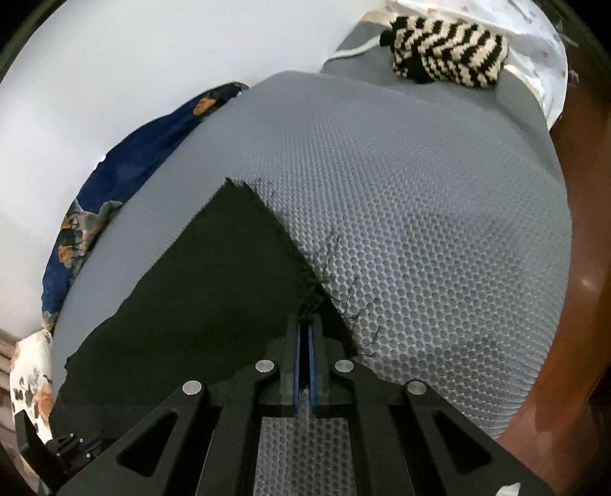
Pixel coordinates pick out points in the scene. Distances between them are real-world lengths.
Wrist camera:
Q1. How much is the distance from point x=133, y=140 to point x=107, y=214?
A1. 19.0 centimetres.

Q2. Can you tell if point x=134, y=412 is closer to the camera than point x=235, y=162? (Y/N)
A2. Y.

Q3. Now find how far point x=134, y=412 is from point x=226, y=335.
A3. 12.7 centimetres.

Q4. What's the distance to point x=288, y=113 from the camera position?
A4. 22.5 centimetres.

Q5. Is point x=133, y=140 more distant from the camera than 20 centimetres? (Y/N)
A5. Y.

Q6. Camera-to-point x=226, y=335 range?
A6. 14.1 centimetres.

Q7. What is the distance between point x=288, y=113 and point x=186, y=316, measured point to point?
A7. 22.6 centimetres.

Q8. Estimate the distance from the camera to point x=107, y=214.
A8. 42.2 centimetres.

